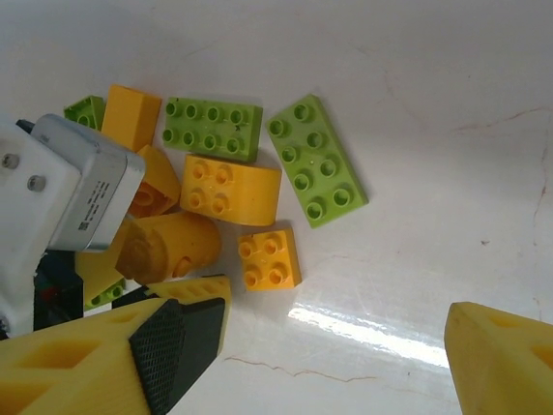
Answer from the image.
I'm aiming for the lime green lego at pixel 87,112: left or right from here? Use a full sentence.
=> To bring the tool in line with the lime green lego at pixel 87,112, nudge it left.
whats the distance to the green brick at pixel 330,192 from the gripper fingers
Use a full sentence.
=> Distance from the claw tips to the green brick at pixel 330,192 is estimated at 10.4 cm.
